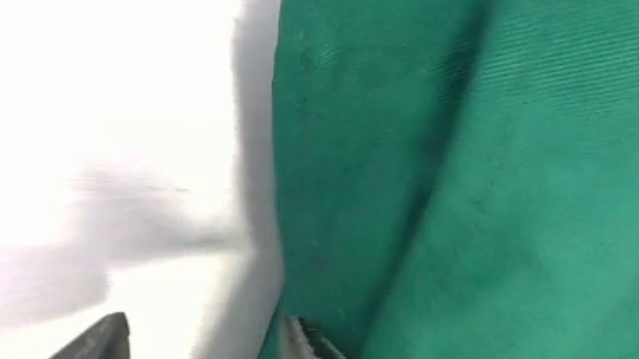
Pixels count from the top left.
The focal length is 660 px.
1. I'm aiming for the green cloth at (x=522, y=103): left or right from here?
right
